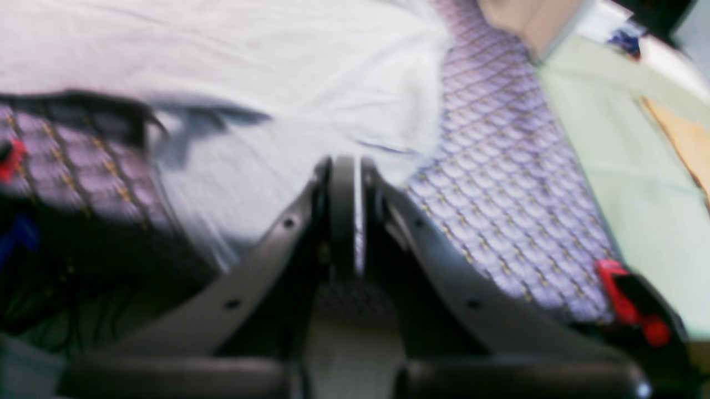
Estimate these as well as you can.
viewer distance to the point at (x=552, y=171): 37.9cm
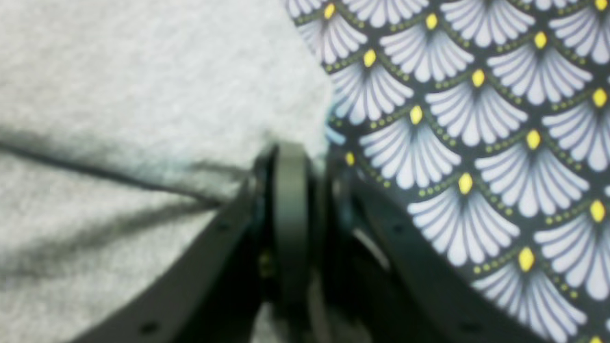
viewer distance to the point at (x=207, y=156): 11.6cm
